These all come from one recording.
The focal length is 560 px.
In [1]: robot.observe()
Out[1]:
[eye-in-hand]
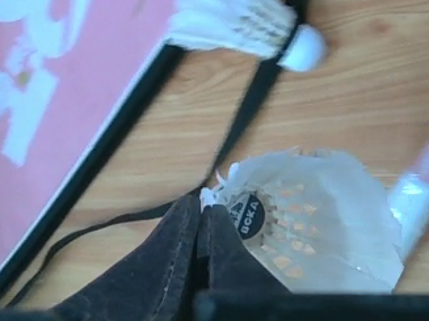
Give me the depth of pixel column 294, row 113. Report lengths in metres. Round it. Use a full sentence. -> From the viewpoint of this photo, pixel column 294, row 113 is 0.34 meters away.
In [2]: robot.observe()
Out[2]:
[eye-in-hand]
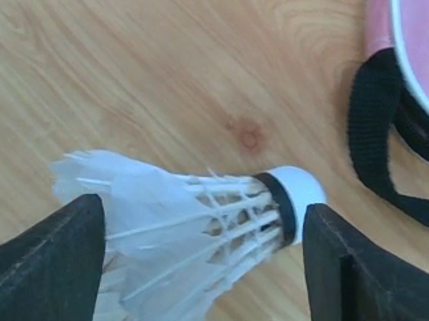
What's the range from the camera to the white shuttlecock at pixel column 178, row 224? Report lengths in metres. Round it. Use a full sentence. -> Along the camera's viewing axis, the white shuttlecock at pixel column 178, row 224 is 0.16 meters out.
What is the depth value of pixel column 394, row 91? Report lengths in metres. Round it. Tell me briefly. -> Pixel column 394, row 91 is at a depth of 0.20 meters.
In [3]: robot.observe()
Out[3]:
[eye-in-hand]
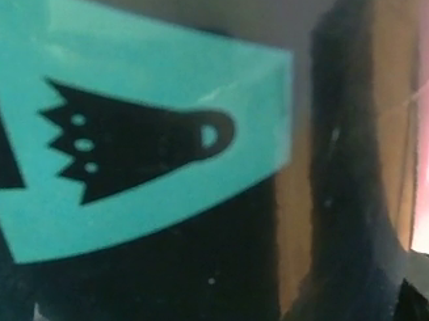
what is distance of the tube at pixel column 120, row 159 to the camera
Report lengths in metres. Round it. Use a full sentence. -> The range from the camera to the tube at pixel column 120, row 159 is 0.05 meters.
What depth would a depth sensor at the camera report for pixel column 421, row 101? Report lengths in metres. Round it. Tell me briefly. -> The depth at pixel column 421, row 101 is 0.06 meters.
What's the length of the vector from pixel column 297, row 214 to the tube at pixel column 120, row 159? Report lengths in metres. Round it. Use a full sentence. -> The tube at pixel column 120, row 159 lies at a distance from pixel column 297, row 214 of about 0.02 meters.
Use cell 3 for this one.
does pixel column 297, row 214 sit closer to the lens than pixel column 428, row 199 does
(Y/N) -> Y
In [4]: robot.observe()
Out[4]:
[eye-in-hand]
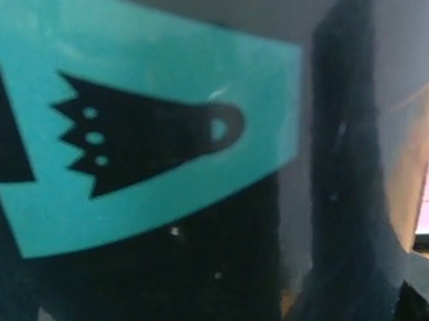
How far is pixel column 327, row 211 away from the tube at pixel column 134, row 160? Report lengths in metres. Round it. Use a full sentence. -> Going straight from pixel column 327, row 211 to the tube at pixel column 134, row 160 covers 0.02 meters.
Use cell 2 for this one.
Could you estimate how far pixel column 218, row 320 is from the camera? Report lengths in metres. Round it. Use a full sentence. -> Along the camera's viewing axis, pixel column 218, row 320 is 0.19 meters out.
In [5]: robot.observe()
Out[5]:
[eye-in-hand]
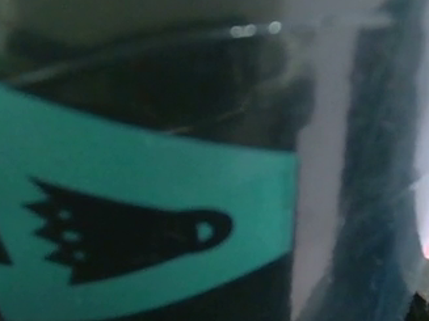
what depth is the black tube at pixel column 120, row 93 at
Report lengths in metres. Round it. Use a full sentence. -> The depth of the black tube at pixel column 120, row 93 is 0.05 meters.
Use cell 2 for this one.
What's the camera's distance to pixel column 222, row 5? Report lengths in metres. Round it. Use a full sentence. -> The camera is separated from pixel column 222, row 5 by 0.22 meters.
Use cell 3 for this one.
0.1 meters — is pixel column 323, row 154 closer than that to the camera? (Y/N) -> Y
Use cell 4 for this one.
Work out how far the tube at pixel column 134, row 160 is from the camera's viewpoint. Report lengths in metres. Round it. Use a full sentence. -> Relative to the camera, the tube at pixel column 134, row 160 sits at a depth of 0.05 meters.
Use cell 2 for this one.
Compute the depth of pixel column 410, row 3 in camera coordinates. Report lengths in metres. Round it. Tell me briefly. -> Pixel column 410, row 3 is at a depth of 0.21 meters.
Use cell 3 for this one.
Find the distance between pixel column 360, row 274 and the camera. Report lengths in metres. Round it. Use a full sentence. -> Along the camera's viewing axis, pixel column 360, row 274 is 0.07 meters out.
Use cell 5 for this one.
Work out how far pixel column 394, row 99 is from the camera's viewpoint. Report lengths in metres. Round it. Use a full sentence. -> The estimated depth of pixel column 394, row 99 from the camera is 0.05 meters.
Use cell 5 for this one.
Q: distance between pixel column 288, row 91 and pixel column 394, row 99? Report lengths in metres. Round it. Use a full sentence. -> Pixel column 288, row 91 and pixel column 394, row 99 are 0.01 meters apart.
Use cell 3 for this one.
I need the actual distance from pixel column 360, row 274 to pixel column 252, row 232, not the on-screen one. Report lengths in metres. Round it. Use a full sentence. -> Pixel column 252, row 232 lies at a distance from pixel column 360, row 274 of about 0.02 meters.
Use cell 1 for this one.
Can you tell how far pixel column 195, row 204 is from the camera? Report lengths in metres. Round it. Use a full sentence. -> From where the picture was taken, pixel column 195, row 204 is about 0.14 meters away.
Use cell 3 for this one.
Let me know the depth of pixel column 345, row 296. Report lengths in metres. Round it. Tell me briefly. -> The depth of pixel column 345, row 296 is 0.07 meters.
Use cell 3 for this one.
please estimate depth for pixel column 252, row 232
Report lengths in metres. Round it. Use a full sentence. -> The picture puts pixel column 252, row 232 at a depth of 0.06 meters.
